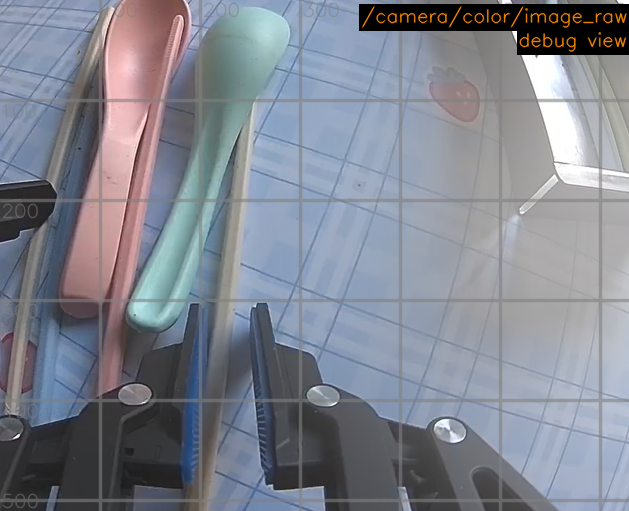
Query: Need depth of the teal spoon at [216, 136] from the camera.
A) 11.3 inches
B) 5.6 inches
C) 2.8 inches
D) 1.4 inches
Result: B
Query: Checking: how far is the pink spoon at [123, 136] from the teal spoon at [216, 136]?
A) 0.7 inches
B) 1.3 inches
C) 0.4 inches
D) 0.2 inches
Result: B
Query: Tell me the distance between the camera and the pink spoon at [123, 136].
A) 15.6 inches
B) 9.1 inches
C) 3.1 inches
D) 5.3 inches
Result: D
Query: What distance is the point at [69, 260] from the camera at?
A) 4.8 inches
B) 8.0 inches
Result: A
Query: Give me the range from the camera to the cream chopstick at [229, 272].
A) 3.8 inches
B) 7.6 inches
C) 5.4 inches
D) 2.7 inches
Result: C
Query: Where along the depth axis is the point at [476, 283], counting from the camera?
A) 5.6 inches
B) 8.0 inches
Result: A
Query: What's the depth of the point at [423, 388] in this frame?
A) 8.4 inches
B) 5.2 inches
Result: B
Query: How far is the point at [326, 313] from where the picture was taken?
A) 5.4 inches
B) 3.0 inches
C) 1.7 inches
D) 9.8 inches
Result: A
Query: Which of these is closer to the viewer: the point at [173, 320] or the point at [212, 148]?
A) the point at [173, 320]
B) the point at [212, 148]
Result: A
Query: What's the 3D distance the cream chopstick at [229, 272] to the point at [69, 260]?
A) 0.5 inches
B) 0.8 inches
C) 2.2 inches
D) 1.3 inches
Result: C
